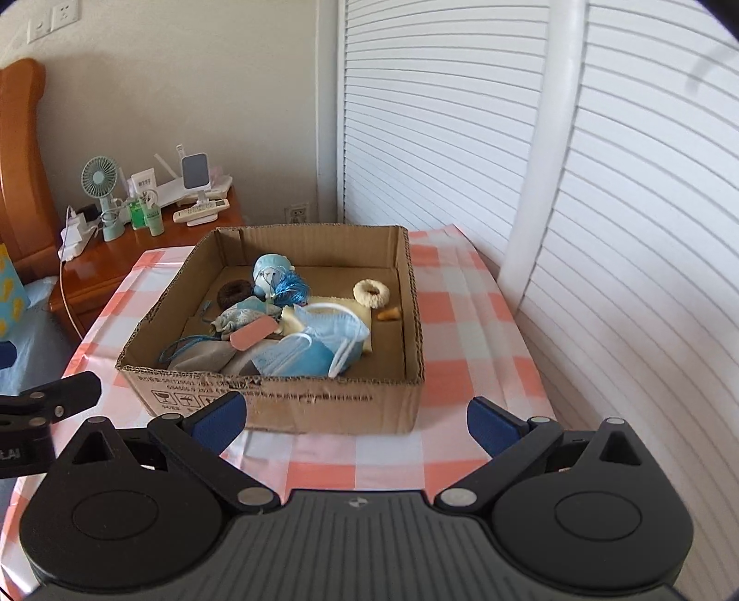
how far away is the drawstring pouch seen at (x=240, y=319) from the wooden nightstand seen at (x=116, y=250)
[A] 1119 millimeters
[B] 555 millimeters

B

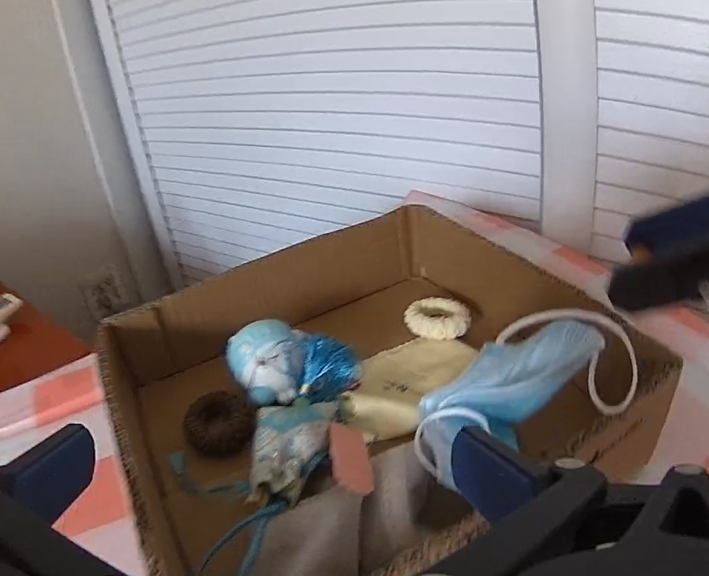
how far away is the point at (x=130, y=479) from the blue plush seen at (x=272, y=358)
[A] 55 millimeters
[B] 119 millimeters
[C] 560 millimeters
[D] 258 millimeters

B

